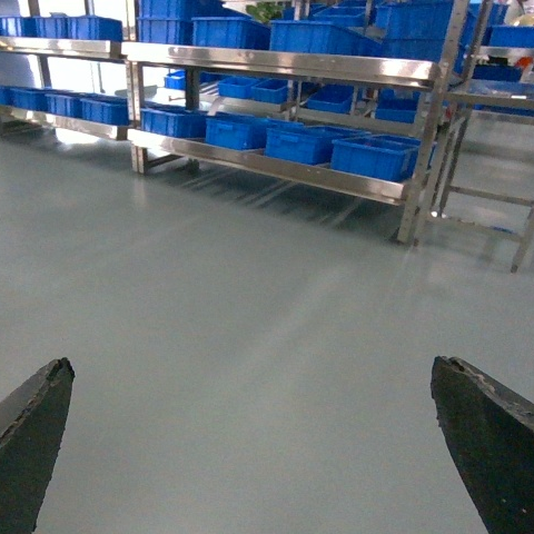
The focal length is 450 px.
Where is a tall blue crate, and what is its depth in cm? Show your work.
Position in the image: (368, 156)
Endpoints: (333, 149), (410, 165)
Size in pixels = √((410 − 333)² + (165 − 149)²) = 79 px
Actual size ≈ 38.8 cm
Distance from the camera = focal length × actual size ÷ size in pixels = 450 × 38.8 ÷ 79 = 221.0 cm
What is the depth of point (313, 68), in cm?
219.4
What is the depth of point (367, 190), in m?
2.276
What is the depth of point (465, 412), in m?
0.089
